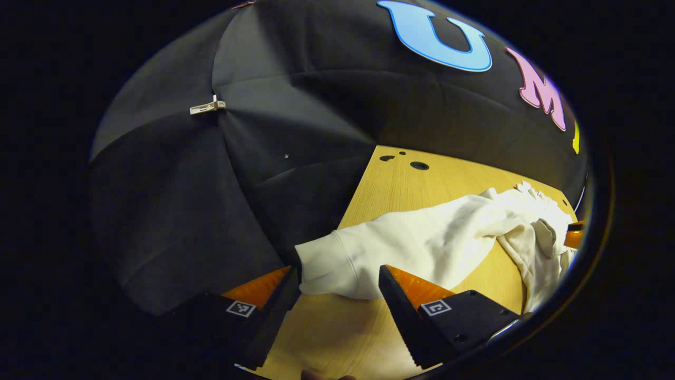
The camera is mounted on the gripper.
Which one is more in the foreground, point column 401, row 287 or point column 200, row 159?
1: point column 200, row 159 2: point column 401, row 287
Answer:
2: point column 401, row 287
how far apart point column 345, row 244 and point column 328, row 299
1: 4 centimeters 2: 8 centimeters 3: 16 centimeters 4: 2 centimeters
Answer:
2: 8 centimeters
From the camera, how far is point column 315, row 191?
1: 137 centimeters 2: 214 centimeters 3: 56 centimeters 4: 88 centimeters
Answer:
3: 56 centimeters
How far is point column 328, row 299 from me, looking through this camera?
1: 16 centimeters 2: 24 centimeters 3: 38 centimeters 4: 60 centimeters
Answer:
1: 16 centimeters
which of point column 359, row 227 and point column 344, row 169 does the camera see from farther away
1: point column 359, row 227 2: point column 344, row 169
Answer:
2: point column 344, row 169
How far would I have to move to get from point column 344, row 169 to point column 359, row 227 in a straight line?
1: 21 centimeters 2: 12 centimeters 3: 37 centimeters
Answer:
3: 37 centimeters
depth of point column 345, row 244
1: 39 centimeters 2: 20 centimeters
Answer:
2: 20 centimeters
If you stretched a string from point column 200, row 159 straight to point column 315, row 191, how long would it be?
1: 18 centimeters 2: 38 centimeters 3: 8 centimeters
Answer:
2: 38 centimeters
